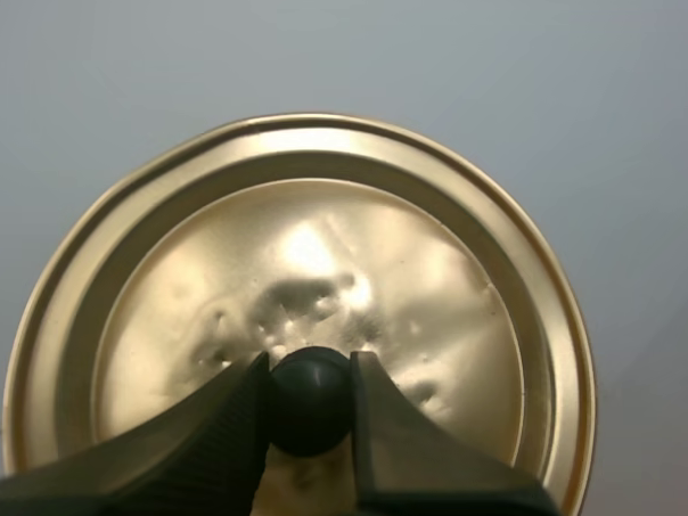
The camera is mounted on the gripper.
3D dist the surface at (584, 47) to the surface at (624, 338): 9.9 in
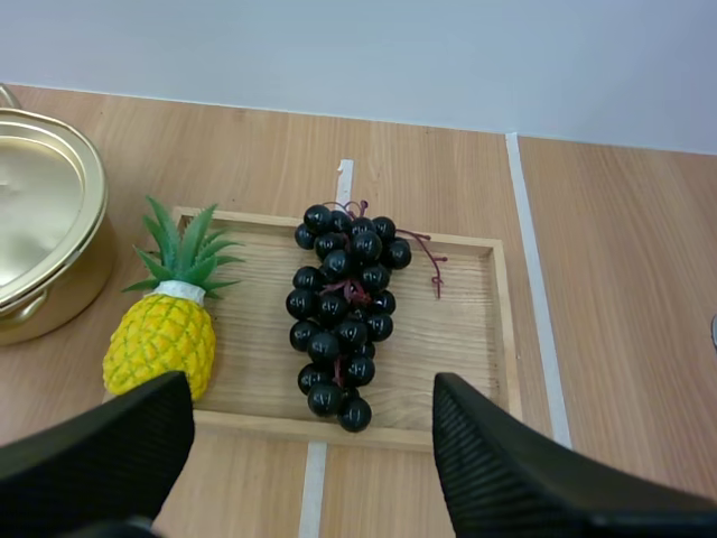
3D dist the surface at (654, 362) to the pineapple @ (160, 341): 13.7 in
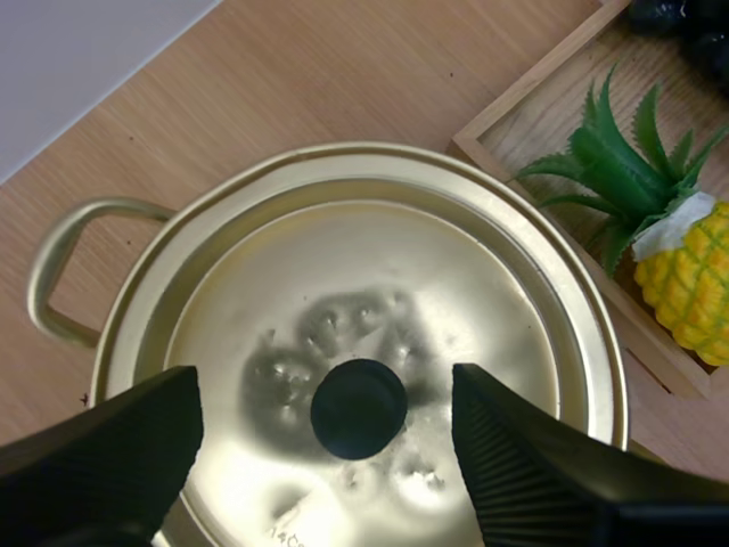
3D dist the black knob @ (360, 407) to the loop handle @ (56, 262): 4.1 in
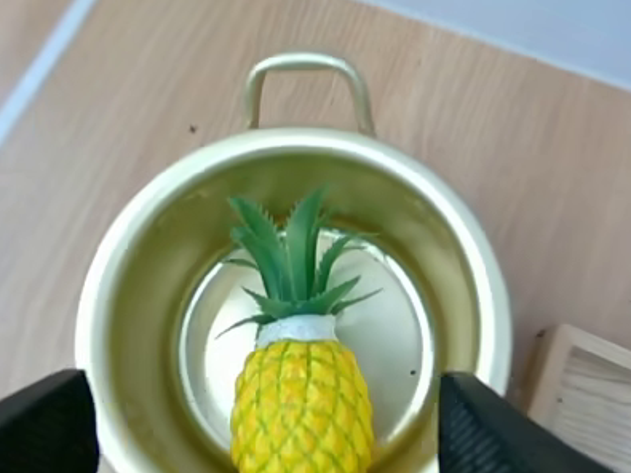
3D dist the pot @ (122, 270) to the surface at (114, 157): 4.7 in
